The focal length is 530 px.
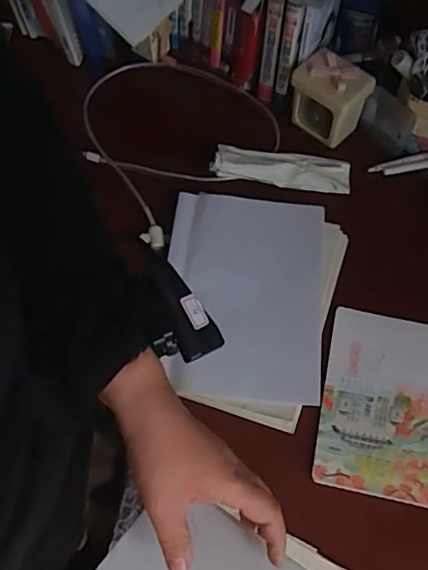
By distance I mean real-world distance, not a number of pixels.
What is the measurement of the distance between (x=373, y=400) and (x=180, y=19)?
0.61 m

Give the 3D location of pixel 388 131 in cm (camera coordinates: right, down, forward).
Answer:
(24.2, -21.2, 73.1)

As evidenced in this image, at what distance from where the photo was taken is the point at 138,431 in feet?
1.12

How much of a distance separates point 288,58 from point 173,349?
1.638ft

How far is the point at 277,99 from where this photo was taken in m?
0.78

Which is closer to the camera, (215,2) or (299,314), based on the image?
(299,314)

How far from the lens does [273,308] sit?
643mm

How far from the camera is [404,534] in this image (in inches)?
20.36

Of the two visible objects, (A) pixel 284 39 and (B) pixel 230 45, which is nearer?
(A) pixel 284 39

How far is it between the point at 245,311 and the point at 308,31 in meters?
0.36

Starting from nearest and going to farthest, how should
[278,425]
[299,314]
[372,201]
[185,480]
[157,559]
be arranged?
[185,480] < [157,559] < [278,425] < [299,314] < [372,201]

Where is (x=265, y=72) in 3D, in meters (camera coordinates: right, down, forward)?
(0.074, -0.300, 0.756)

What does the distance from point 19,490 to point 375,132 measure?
24.98 inches

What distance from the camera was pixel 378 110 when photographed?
729 mm

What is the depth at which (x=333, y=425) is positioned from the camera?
566mm

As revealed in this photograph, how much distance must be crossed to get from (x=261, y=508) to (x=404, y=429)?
0.874 feet

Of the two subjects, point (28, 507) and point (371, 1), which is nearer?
point (28, 507)

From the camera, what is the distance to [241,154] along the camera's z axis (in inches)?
27.50

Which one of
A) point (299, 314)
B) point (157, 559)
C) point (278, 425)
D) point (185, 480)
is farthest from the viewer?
point (299, 314)

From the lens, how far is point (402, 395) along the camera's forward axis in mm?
579

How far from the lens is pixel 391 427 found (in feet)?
1.85

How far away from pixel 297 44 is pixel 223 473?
56.6cm

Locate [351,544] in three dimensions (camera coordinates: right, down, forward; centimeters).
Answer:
(13.6, 25.5, 51.1)
